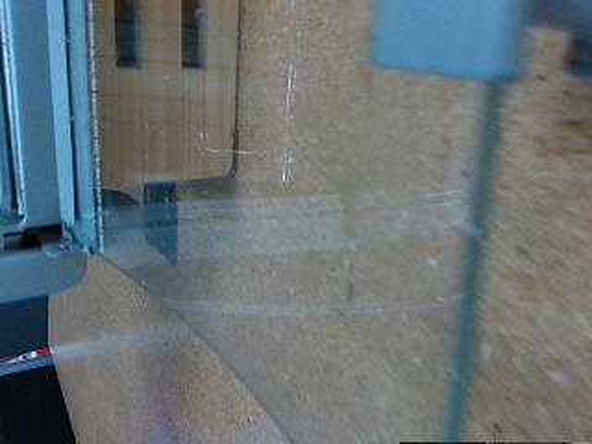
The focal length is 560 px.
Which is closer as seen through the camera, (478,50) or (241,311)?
(478,50)

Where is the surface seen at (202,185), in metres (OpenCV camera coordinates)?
(-0.046, -0.016, 0.251)

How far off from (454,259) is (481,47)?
0.308 ft

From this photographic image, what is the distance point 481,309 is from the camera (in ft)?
0.468

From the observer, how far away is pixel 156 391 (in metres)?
0.391

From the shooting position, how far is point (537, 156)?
0.410ft

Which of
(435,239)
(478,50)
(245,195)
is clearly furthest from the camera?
(245,195)

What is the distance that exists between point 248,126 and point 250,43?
32mm

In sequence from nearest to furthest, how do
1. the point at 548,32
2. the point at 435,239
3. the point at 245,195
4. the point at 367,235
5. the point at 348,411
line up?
the point at 548,32
the point at 435,239
the point at 367,235
the point at 348,411
the point at 245,195

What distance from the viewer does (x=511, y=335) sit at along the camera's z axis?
136mm

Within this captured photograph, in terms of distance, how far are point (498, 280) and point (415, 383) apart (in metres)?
0.047

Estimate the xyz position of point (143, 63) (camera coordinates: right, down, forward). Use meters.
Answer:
(-0.060, -0.058, 0.211)

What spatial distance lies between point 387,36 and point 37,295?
17.9cm

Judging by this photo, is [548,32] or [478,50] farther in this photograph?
[548,32]

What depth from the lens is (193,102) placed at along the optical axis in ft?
0.757

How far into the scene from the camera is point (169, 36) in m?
0.213

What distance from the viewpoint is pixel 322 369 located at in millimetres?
208

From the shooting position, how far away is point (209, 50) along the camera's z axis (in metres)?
0.225

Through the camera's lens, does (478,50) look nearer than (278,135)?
Yes

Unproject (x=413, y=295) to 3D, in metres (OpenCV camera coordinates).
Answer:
(0.031, 0.021, 0.162)

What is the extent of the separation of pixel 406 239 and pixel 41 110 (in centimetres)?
13.2

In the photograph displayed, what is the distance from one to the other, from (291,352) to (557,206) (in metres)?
0.132

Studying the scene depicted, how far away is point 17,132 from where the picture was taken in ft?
0.644
